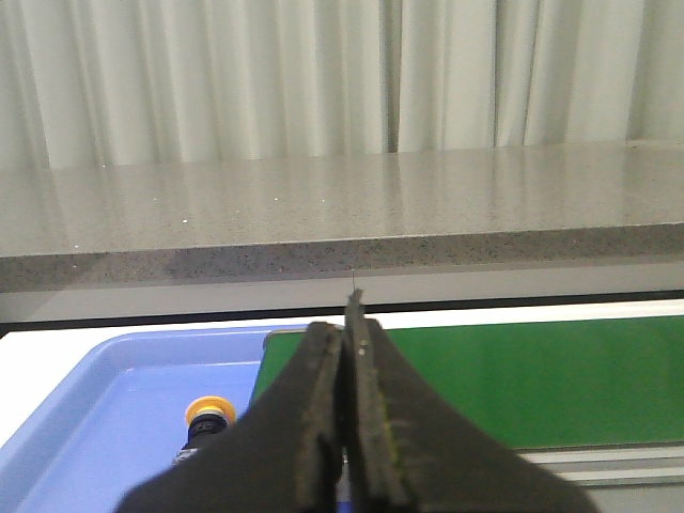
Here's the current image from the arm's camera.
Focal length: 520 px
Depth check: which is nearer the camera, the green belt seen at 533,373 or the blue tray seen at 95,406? The green belt
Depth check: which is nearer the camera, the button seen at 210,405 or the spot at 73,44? The button seen at 210,405
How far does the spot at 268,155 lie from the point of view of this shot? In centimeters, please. Roughly 114.7 cm
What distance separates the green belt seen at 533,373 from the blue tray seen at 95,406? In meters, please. Roughly 0.371 m
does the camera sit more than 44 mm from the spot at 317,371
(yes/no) Yes
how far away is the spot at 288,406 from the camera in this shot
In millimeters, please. Roughly 81 mm
